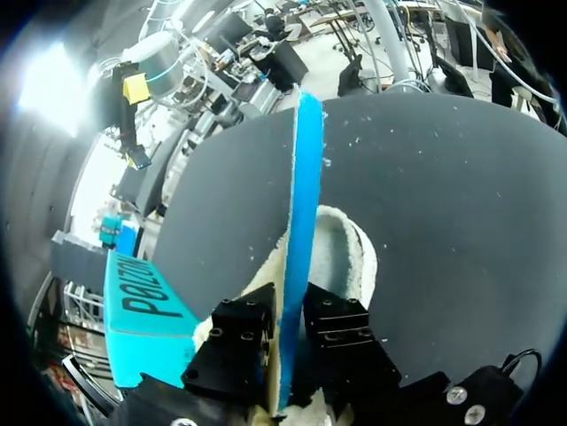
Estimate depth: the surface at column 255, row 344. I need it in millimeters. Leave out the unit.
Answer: 61
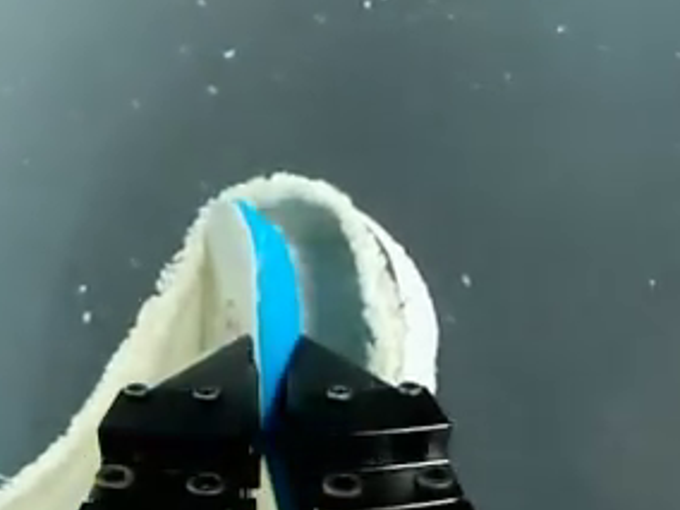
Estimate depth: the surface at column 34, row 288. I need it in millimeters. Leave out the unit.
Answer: 210
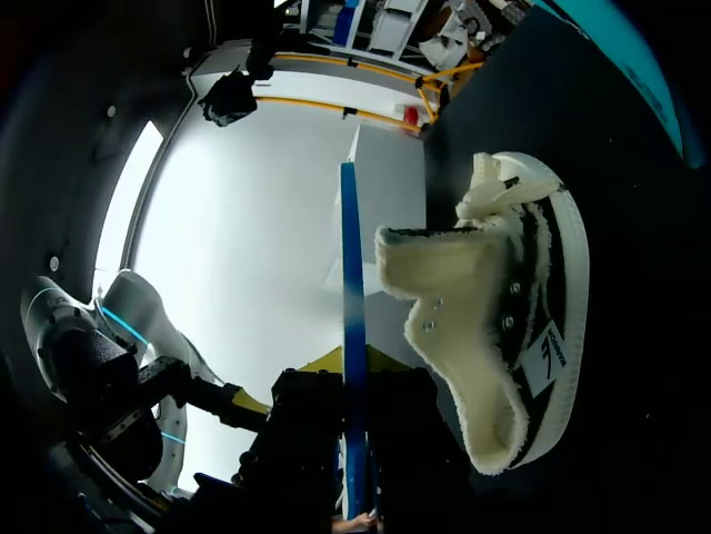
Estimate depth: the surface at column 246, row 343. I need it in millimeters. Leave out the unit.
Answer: 1431
